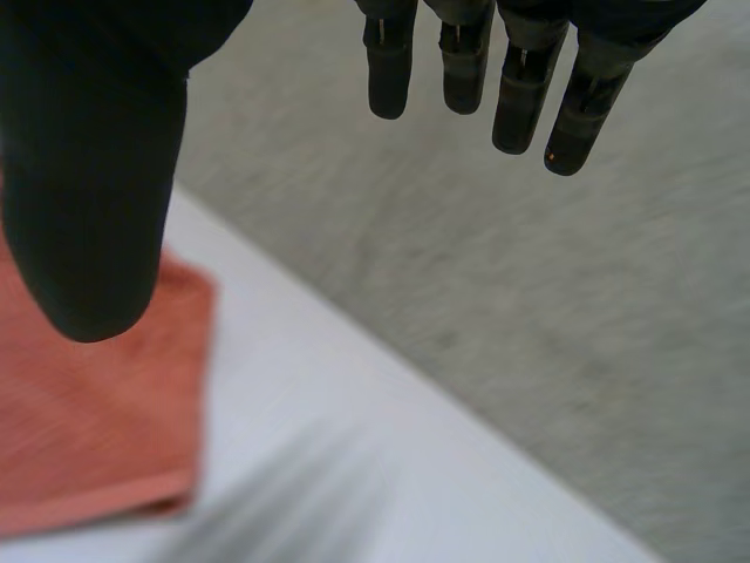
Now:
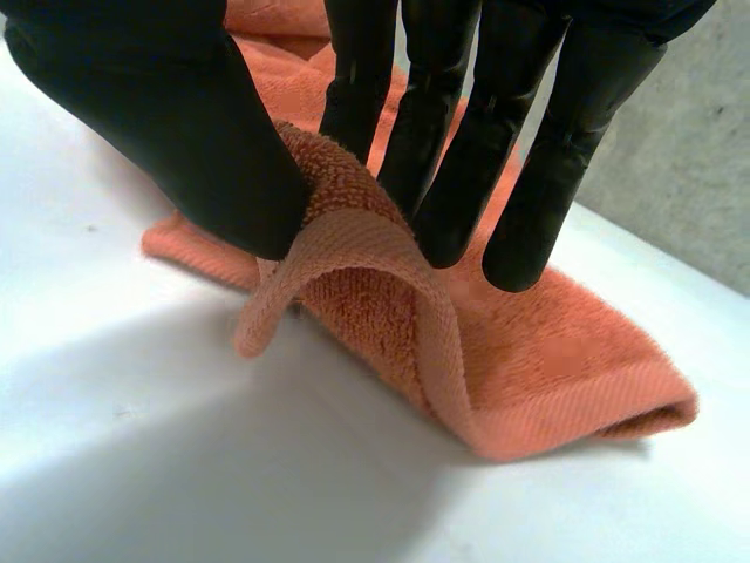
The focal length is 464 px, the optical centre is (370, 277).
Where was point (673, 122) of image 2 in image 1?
[391, 254]
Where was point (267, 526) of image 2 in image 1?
out of view
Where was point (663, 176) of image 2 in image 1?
[386, 291]
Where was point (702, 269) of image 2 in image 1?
[409, 361]
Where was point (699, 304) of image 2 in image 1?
[381, 394]
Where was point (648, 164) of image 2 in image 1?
[376, 281]
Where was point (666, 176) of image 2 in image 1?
[387, 291]
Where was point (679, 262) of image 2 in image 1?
[393, 355]
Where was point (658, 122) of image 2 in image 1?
[382, 252]
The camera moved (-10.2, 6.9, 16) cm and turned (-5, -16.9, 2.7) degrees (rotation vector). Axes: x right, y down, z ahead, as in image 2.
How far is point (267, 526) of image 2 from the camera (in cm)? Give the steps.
In image 1: out of view, so can't triangulate
Estimated depth ≈ 14.2 cm
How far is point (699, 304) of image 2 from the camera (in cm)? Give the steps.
In image 1: (381, 394)
Lens distortion: small
Without the rotation = (381, 394) rotated by (5, 16.9, -2.7) degrees = (526, 353)
Parallax in x = 526 - 699 = -173 px
Pixels from centre = 526 - 370 = 156 px
Depth = (focal length · move right - pixels from centre · move ahead) / parallax = (464 · (-10.2) - 156 · 16) / (-173) = (-4732.8 - 2496) / (-173) = -7228.8 / (-173) = 41.8 cm
